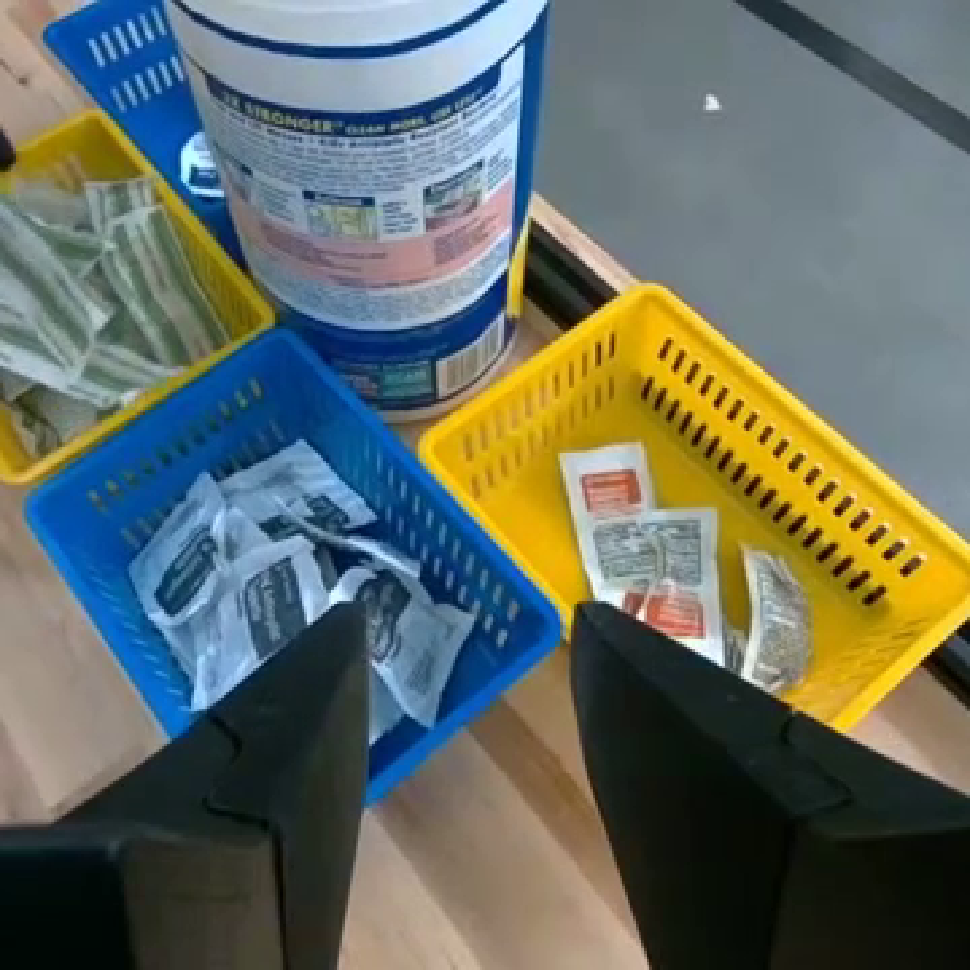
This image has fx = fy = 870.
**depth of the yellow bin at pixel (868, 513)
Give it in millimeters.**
287

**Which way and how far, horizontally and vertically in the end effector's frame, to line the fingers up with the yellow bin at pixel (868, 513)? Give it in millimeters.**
right by 145 and down by 54

